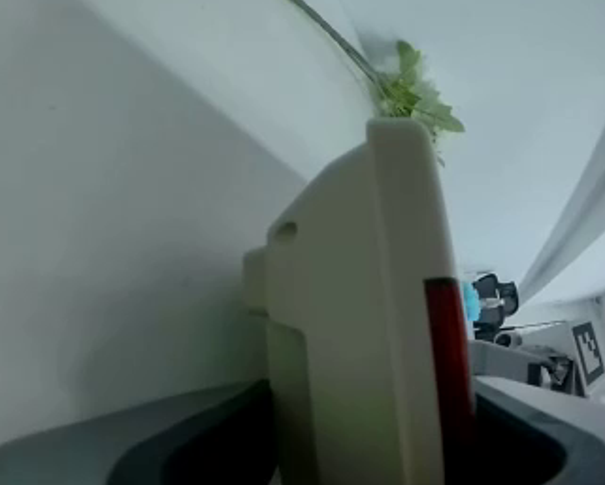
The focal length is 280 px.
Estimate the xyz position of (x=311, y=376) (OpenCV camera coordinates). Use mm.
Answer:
(2, 43, 88)

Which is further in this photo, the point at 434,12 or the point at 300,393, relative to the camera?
the point at 434,12

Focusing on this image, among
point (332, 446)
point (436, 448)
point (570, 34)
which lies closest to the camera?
point (436, 448)

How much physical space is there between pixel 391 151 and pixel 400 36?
0.32 metres

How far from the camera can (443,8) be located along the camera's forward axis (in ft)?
0.79

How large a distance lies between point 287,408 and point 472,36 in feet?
1.35

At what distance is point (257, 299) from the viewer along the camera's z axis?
0.379ft

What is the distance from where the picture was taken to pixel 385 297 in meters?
0.07

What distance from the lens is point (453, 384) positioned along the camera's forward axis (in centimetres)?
6.1

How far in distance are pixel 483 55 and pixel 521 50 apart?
0.05 m

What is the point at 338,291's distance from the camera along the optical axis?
0.08m

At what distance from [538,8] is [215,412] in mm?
445

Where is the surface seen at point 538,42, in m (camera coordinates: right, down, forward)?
(0.283, -0.260, 0.236)

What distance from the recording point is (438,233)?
69mm

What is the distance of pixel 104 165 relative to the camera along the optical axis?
7.6 centimetres

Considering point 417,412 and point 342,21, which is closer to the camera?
point 417,412

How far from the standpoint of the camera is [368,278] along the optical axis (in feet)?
0.24

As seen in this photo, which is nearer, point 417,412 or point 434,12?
point 417,412

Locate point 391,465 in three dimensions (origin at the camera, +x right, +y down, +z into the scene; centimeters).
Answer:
(2.0, 5.9, 6.1)

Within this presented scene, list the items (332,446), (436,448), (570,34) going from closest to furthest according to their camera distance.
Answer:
(436,448), (332,446), (570,34)

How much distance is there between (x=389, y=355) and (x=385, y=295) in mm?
15

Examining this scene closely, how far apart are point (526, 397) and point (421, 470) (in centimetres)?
4.1

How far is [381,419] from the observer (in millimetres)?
65
